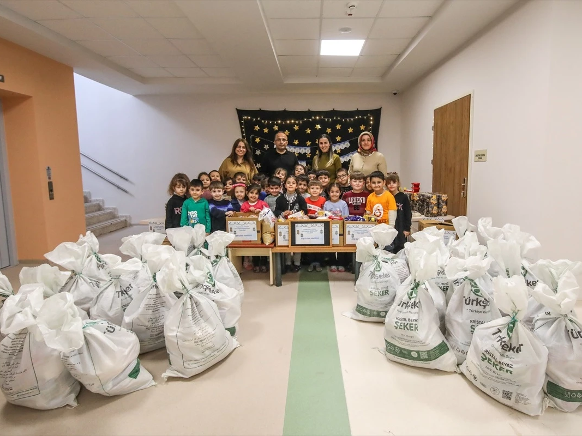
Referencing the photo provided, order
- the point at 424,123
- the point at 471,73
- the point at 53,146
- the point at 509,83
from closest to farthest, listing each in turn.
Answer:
the point at 509,83
the point at 471,73
the point at 53,146
the point at 424,123

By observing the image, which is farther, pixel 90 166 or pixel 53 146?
pixel 90 166

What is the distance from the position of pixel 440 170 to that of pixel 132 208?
18.5 feet

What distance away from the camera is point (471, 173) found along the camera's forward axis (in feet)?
12.8

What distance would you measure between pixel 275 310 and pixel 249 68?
3698 mm

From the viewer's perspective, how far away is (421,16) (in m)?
3.61

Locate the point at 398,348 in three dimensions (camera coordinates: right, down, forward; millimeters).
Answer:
(596, 724, 1981)

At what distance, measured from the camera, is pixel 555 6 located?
2664 mm

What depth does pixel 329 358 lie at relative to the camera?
6.94ft

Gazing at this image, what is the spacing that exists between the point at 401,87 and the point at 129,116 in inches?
200

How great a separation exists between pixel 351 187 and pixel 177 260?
2.46m

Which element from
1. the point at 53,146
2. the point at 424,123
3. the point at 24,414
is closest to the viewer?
the point at 24,414

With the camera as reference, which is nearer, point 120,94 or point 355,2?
point 355,2

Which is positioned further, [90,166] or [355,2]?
[90,166]

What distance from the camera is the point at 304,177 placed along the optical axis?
12.5ft

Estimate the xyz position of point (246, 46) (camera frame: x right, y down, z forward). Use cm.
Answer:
(-52, -201, 421)

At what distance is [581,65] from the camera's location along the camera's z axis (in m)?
2.71

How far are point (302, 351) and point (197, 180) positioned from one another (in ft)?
6.91

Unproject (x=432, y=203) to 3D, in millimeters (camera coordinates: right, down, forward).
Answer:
(1659, -169, 4193)

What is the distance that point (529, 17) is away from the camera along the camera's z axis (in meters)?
2.93

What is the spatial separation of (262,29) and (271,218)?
1.97 metres

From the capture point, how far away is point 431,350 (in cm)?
190

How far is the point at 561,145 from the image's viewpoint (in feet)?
9.11
